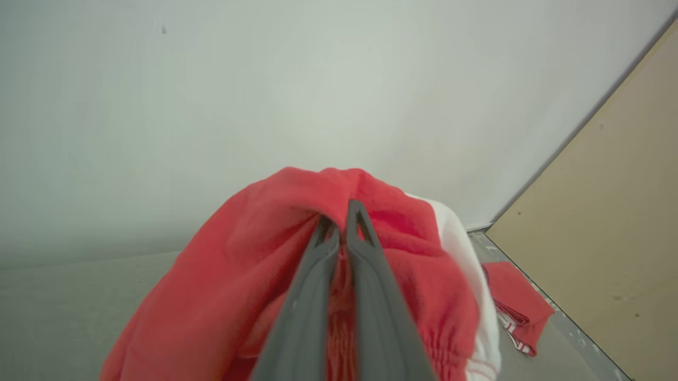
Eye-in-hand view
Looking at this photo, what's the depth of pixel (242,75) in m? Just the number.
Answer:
0.358
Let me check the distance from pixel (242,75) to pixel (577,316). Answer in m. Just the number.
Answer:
1.309
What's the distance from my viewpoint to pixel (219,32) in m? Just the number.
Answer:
0.314
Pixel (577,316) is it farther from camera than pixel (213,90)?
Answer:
yes
